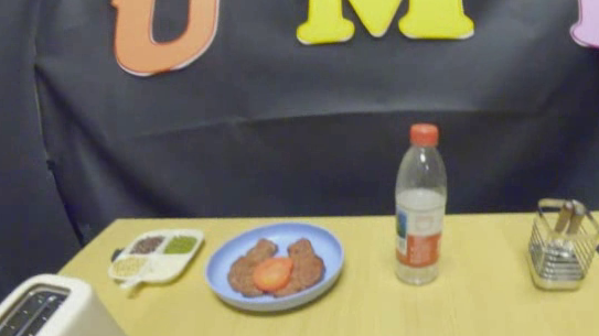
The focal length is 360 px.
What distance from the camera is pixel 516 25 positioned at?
0.574 m

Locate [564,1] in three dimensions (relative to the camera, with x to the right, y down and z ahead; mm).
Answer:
(505, -446, 514)

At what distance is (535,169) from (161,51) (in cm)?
90.6

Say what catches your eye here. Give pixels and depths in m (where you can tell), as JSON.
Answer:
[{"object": "tomato slice", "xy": [275, 267], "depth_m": 0.481}, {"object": "wire holder", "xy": [560, 245]}, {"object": "water bottle", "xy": [419, 209]}, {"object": "small divided sauce dish", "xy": [157, 255], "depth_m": 0.578}]

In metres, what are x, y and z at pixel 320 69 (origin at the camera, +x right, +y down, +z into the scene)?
(0.033, -0.235, 0.716)

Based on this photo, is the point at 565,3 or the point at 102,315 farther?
the point at 565,3

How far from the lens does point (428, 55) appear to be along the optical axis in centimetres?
65.5

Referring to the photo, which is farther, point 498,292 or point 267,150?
point 267,150

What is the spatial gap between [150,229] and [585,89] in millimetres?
1002

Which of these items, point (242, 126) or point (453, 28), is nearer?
point (453, 28)

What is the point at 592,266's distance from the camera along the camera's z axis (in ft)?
1.204

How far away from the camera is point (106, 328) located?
0.244 meters

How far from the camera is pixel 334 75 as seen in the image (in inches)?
28.04

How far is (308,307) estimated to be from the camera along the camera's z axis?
16.56 inches

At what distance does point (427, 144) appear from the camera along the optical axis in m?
0.379

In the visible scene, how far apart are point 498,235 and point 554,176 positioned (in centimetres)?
29.5

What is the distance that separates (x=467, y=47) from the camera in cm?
62.5

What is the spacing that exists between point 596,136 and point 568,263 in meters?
0.468
